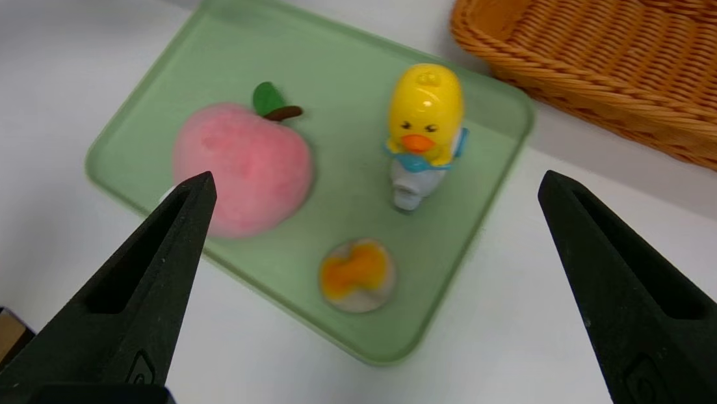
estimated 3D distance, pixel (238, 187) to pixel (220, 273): 10 cm
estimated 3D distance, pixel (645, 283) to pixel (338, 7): 45 cm
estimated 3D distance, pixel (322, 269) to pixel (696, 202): 30 cm
